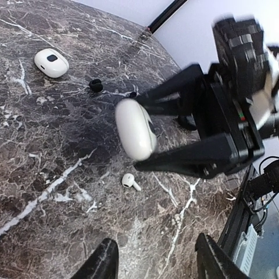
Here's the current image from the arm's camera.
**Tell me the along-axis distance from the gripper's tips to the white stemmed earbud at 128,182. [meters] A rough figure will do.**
0.14 m.

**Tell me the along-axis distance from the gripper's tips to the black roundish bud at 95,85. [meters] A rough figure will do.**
0.25 m.

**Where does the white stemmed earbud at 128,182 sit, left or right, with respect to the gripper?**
Left.

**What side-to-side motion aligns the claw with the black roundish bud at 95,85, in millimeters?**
Left by 98 mm.

